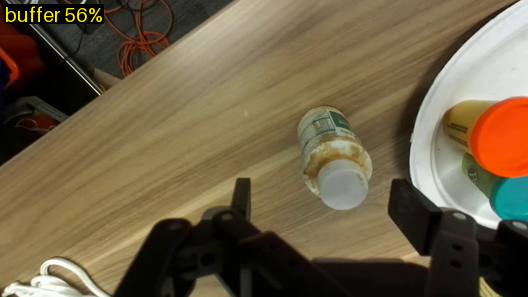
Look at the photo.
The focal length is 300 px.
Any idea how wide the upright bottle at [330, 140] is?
~4.0 centimetres
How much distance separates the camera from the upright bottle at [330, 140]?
~17.8 centimetres
